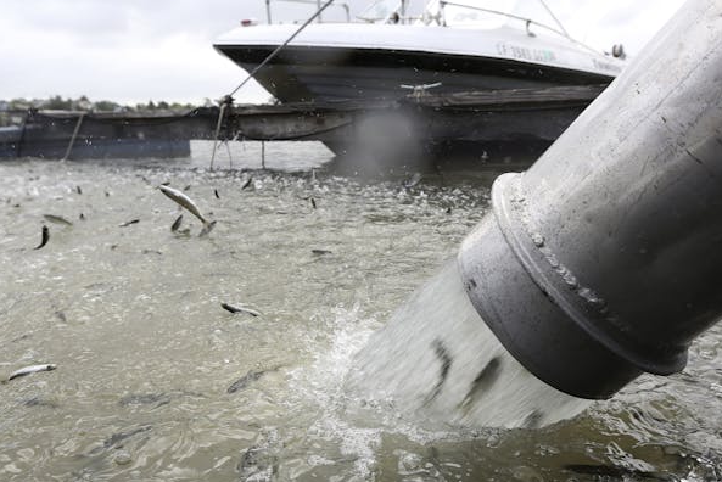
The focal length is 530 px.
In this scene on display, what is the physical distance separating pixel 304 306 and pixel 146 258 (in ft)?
5.70

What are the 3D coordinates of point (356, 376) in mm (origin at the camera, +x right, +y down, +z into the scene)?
(-17, 522, 2040)

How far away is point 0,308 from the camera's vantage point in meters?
3.23

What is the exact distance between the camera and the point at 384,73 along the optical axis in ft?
31.9

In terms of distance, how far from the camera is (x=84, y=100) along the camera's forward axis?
56.7 feet

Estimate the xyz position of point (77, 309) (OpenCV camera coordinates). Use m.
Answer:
(-1.67, 0.41, 3.19)

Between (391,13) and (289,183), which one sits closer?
(289,183)

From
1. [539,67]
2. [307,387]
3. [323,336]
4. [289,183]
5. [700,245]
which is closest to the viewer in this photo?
[700,245]

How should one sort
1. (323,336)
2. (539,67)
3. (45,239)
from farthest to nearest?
(539,67)
(45,239)
(323,336)

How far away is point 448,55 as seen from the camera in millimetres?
9406

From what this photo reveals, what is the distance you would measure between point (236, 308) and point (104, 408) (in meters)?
1.02

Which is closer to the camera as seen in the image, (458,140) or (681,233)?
(681,233)

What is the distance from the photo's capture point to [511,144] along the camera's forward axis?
8.76 meters

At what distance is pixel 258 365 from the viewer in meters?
2.48

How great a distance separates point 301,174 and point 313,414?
796 centimetres

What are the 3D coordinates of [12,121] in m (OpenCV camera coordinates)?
(-9.38, -3.24, 14.68)

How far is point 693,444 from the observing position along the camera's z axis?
180 centimetres

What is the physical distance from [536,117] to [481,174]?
1281 millimetres

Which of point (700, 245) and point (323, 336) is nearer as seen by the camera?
point (700, 245)

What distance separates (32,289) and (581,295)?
358 centimetres

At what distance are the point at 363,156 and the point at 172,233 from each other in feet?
16.8

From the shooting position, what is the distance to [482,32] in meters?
9.75

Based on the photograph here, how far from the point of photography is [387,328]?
1911 millimetres
